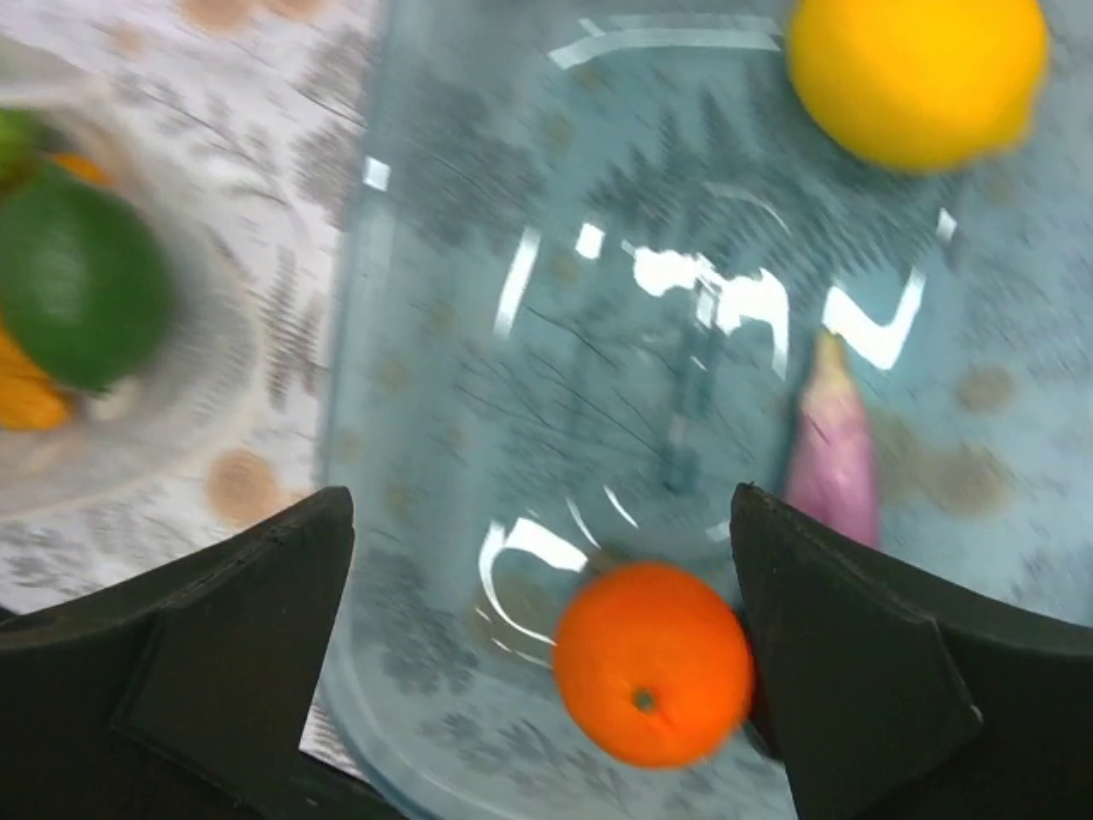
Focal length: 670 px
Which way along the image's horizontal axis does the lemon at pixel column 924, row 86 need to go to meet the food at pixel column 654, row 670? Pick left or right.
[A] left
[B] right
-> A
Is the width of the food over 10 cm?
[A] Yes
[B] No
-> B
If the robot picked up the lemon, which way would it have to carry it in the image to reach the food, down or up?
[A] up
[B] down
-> B
